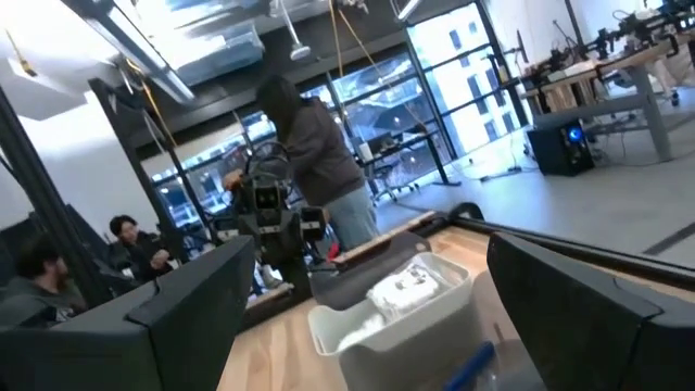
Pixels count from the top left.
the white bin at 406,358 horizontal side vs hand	right
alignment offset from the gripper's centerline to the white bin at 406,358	5.3 centimetres to the right / 23.7 centimetres down
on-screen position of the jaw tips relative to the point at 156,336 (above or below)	above
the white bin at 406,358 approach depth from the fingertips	19.2 centimetres
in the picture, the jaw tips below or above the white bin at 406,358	above
